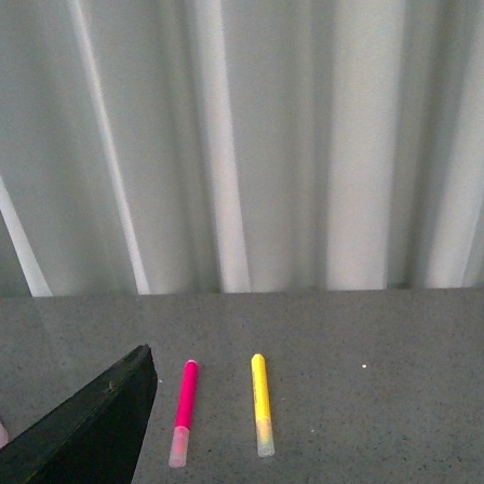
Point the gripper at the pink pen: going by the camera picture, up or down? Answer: down
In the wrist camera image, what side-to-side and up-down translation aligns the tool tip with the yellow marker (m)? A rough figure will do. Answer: 0.04 m left, then 0.29 m down
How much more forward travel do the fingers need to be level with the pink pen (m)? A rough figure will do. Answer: 0.23 m
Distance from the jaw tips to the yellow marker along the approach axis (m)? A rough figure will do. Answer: 0.22 m
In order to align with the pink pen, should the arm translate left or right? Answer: left
